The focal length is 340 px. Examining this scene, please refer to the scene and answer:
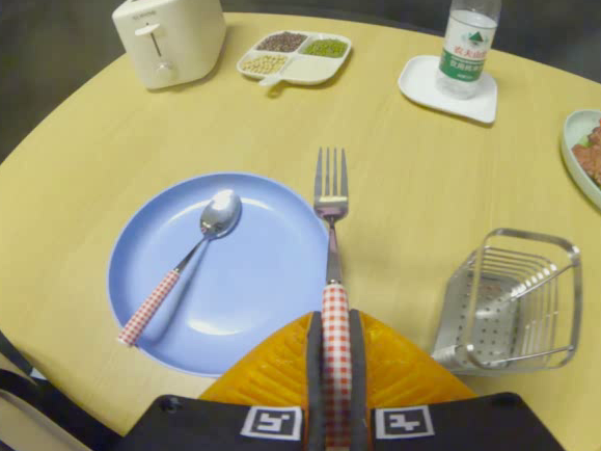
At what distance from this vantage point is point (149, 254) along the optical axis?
0.32 meters

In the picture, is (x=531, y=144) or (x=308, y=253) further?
(x=531, y=144)

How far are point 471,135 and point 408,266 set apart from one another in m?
0.22

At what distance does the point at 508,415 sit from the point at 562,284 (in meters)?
0.29

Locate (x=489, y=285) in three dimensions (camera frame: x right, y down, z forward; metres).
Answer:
(0.171, 0.069, 0.276)

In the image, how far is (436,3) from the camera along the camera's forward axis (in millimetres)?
483

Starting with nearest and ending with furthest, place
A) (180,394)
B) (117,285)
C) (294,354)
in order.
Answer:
(294,354) < (180,394) < (117,285)

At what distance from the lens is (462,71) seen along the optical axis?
0.36 metres

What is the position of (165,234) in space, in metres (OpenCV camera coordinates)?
(-0.139, 0.014, 0.332)

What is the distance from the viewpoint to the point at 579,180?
0.978ft

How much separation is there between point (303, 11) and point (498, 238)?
67.9 cm

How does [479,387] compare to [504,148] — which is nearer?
[479,387]

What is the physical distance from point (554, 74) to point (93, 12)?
1.09m

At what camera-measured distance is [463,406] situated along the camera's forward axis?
66 millimetres

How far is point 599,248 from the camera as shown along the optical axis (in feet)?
0.89

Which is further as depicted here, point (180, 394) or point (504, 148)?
point (504, 148)

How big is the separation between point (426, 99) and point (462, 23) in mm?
132

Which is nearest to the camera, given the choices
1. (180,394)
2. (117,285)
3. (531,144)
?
(180,394)

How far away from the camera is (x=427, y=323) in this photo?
0.27m

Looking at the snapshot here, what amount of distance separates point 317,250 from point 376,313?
0.08 meters

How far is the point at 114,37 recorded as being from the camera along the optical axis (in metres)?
0.71

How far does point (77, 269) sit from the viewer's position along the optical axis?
0.33m

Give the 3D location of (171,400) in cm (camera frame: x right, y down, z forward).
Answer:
(-3.6, 5.5, 7.6)
